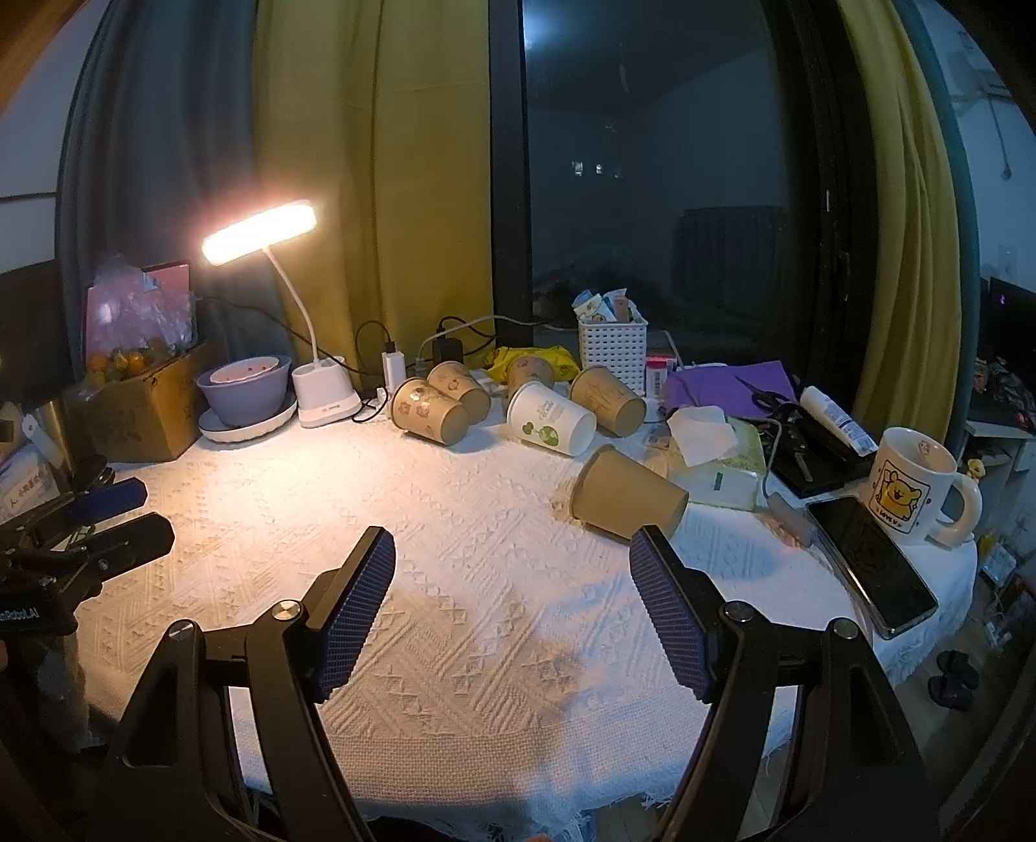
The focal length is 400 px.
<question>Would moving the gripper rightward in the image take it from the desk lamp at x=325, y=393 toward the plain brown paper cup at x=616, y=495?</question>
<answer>yes</answer>
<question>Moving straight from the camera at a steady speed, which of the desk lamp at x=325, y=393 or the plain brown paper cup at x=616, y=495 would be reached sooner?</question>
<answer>the plain brown paper cup</answer>
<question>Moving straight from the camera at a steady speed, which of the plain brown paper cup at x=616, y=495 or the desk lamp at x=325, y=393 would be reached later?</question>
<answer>the desk lamp</answer>
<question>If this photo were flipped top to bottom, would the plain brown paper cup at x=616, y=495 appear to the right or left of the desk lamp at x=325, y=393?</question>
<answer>right</answer>
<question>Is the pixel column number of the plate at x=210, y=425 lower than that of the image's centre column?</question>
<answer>yes</answer>
